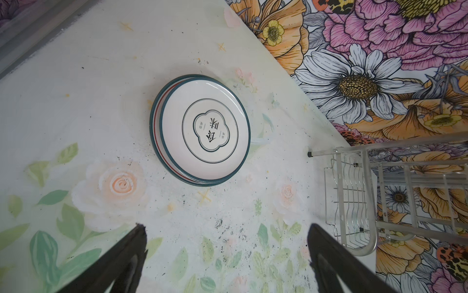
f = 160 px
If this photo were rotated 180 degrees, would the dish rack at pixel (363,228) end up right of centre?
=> no
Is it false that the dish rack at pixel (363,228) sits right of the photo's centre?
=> no
